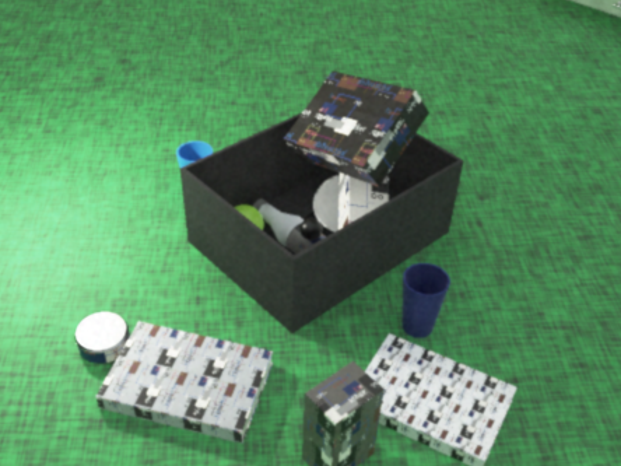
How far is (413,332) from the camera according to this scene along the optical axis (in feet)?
4.049

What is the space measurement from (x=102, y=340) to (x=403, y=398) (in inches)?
18.82

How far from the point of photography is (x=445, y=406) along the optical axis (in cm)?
110.7

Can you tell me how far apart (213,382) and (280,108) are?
32.47 inches

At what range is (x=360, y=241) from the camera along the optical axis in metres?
1.235

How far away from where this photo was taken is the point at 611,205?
60.12 inches

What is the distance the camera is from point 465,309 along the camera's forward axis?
4.247 feet

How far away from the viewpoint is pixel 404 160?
1.444 metres

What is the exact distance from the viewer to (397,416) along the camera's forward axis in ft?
3.579

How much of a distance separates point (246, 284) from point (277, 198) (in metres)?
0.272

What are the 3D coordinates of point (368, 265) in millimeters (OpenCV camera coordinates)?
(101, 56, 1297)

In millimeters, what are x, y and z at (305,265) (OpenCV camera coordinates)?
(-8, 50, 1159)

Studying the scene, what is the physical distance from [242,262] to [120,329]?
0.228 metres

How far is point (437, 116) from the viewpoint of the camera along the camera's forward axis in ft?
5.759

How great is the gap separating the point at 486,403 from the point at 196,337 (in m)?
0.461

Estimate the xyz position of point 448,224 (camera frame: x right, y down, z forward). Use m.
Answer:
(0.263, -0.016, 1.428)

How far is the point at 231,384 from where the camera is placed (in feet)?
3.687
